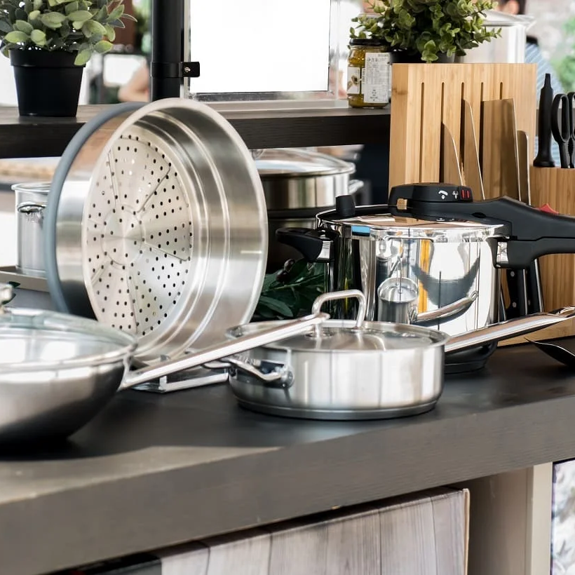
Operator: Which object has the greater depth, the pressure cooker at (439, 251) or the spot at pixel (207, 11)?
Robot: The spot at pixel (207, 11)
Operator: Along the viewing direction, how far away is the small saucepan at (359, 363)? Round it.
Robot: Approximately 2.0 m
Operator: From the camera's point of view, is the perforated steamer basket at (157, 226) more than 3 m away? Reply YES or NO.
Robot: NO
